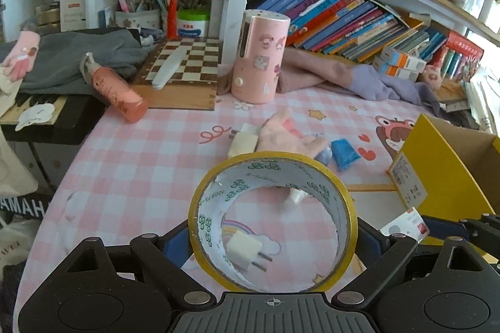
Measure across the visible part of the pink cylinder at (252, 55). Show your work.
Real size ≈ 7.7 cm
Opposite edges: (237, 52), (281, 61)
Size in the image = √((281 - 237)² + (61 - 52)²) = 45 px
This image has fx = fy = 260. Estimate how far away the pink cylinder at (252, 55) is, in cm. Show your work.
Depth = focal length · real size / size in the image = 260 · 7.7 / 45 = 44.5 cm
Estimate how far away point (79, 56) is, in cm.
36.8
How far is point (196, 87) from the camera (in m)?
0.394
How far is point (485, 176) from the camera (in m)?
0.397
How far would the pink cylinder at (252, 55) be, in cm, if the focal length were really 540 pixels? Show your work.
Depth = focal length · real size / size in the image = 540 · 7.7 / 45 = 92.4 cm
